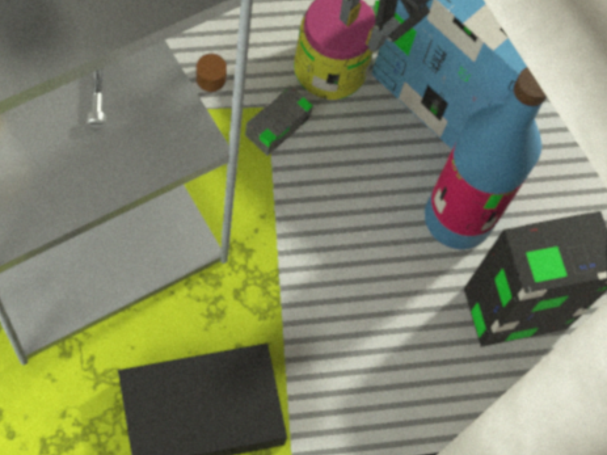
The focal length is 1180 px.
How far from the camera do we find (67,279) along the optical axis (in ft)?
3.911

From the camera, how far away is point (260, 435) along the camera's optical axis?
1.127 m

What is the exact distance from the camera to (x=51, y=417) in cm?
115.4

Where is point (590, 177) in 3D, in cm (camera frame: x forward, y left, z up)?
(130.7, -31.7, 5.5)

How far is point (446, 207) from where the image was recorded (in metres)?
1.194

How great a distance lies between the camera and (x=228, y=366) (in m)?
1.150

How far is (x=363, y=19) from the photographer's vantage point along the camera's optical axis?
1.239m

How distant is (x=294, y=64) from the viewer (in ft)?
4.306

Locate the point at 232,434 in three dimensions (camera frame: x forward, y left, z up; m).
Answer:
(1.125, 0.067, -0.197)

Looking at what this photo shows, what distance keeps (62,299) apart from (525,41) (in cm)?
74.1

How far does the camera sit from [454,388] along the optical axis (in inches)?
47.37

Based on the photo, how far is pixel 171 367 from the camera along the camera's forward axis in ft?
3.753

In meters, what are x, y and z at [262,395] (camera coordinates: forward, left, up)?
(1.142, 0.039, -0.162)
